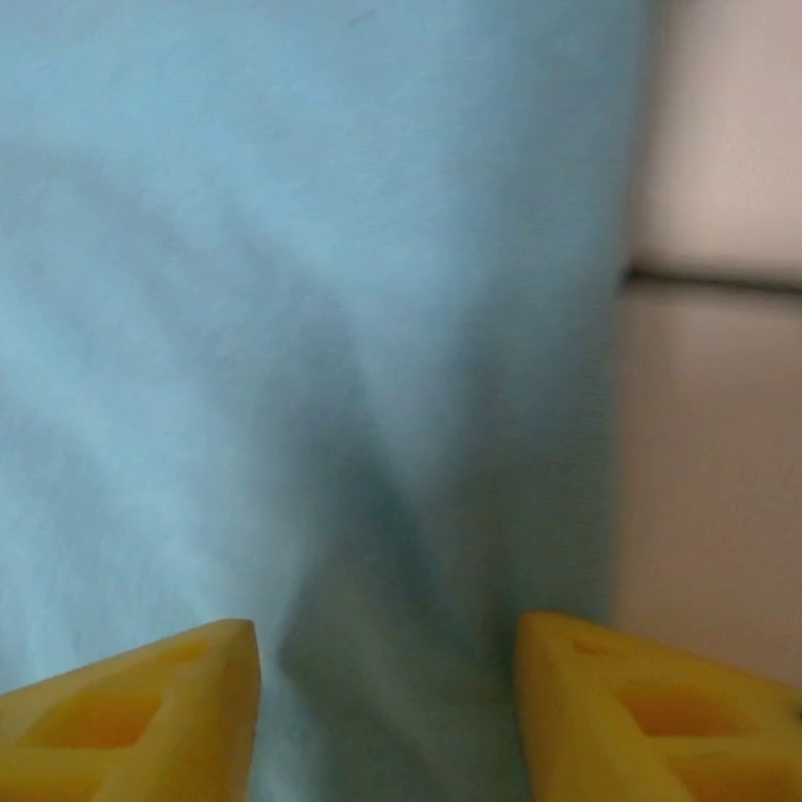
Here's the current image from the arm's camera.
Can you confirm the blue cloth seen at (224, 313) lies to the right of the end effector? no
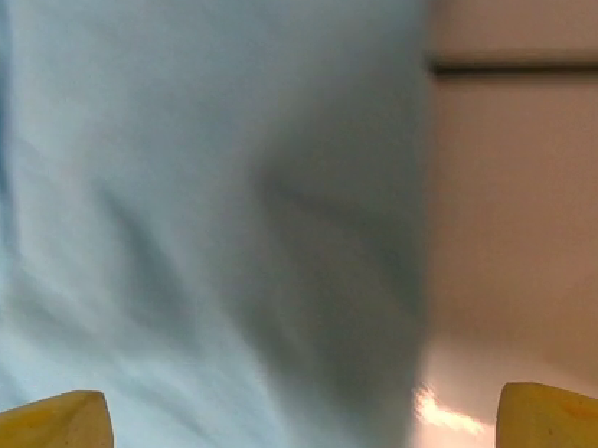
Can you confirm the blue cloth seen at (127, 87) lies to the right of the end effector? no
